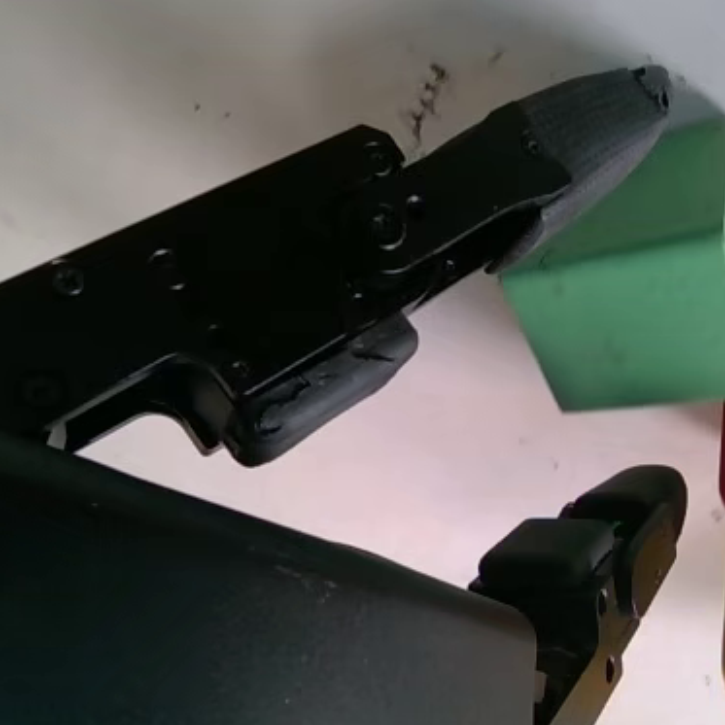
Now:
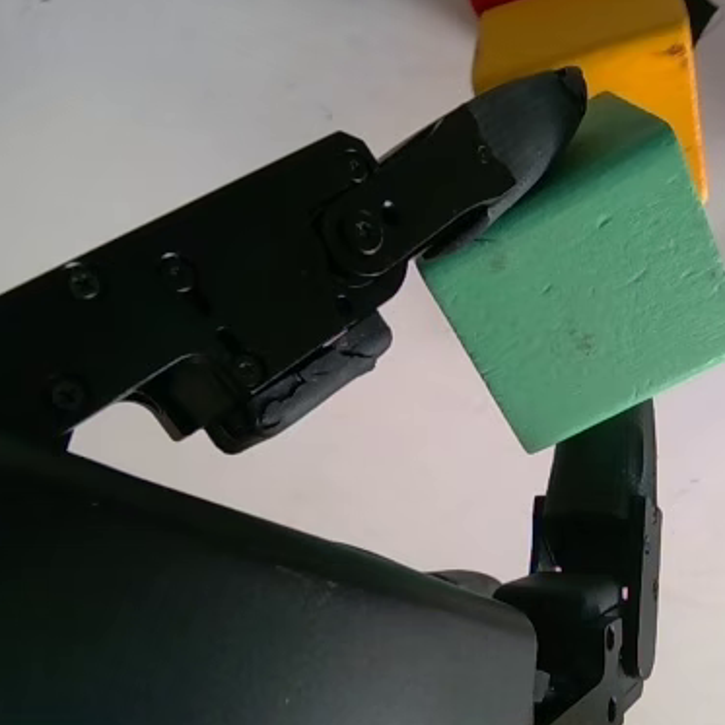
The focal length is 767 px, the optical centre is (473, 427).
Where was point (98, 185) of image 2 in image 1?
[323, 474]
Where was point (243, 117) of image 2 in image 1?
[463, 449]
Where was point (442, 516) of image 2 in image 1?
out of view
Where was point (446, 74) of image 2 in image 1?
[668, 447]
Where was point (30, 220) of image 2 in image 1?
[261, 486]
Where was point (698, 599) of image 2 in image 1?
out of view
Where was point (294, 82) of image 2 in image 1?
[515, 432]
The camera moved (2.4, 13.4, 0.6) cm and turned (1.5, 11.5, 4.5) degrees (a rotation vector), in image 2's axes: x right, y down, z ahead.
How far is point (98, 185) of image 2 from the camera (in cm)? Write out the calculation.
Match in image 1: (323, 474)
Lens distortion: small
With the camera's turn undone = (323, 474) rotated by (-1.5, -11.5, -4.5) degrees = (159, 517)
Shift in y = 517 - 185 = 332 px
Pixels from centre = 517 - 427 = 90 px
Depth = (focal length * move down - pixels from centre * move ahead) / shift = (767 * 13.4 - 90 * 0.6) / 332 = (10277.8 - 54) / 332 = 10223.8 / 332 = 30.8 cm
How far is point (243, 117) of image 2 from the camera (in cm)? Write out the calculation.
Match in image 1: (463, 449)
Lens distortion: small
With the camera's turn undone = (463, 449) rotated by (-1.5, -11.5, -4.5) degrees = (309, 477)
Shift in y = 477 - 117 = 360 px
Pixels from centre = 477 - 427 = 50 px
Depth = (focal length * move down - pixels from centre * move ahead) / shift = (767 * 13.4 - 50 * 0.6) / 360 = (10277.8 - 30) / 360 = 10247.8 / 360 = 28.5 cm
